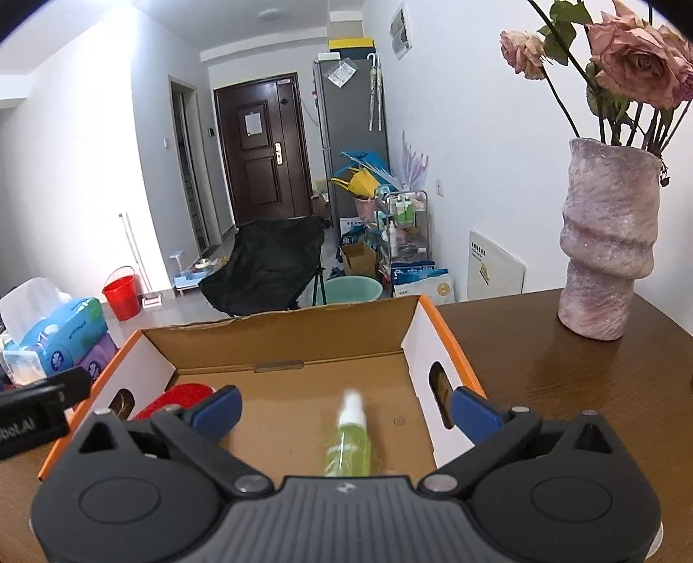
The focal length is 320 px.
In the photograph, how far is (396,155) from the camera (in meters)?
2.252

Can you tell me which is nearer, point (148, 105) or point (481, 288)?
point (481, 288)

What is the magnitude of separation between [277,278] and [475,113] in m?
1.151

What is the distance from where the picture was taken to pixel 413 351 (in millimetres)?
321

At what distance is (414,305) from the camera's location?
32.8cm

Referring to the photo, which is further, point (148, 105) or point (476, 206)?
point (148, 105)

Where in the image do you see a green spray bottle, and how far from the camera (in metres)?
(349, 442), 0.221 metres

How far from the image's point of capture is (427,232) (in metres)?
1.816

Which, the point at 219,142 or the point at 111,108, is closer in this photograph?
the point at 111,108

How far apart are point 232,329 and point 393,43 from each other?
2.214 metres

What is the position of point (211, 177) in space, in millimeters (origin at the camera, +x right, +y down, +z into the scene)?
(-1702, -1684, 3520)

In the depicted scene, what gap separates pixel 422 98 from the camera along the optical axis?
4.879 ft

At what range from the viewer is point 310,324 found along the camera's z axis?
332mm

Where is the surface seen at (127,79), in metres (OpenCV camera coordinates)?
(-1.708, -1.808, 1.549)

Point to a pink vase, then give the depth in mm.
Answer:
(607, 243), 263 mm

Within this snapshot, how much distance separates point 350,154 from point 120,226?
1986 millimetres

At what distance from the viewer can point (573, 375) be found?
283mm

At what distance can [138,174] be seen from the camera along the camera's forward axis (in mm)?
1953

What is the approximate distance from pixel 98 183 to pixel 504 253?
286.3cm

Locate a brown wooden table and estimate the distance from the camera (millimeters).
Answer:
[563,381], 279 millimeters
